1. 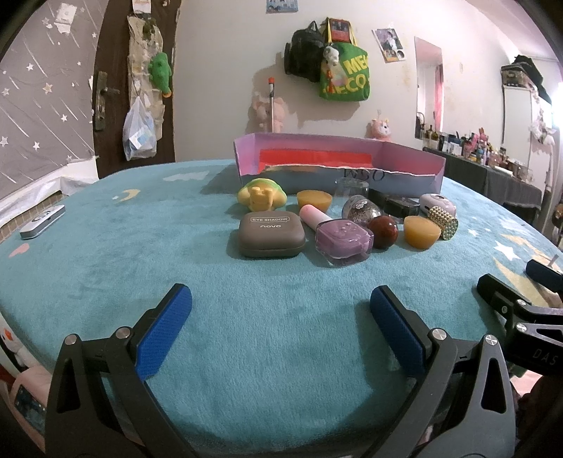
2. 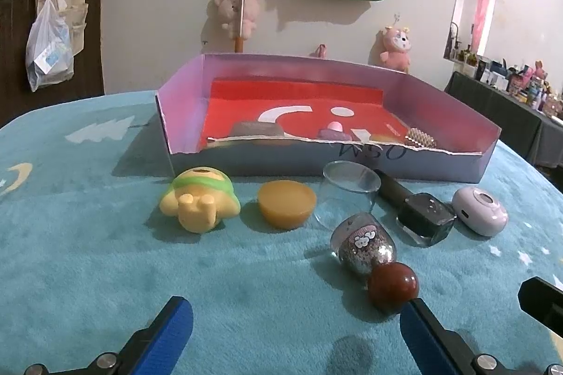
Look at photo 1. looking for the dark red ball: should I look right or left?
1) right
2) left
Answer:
1
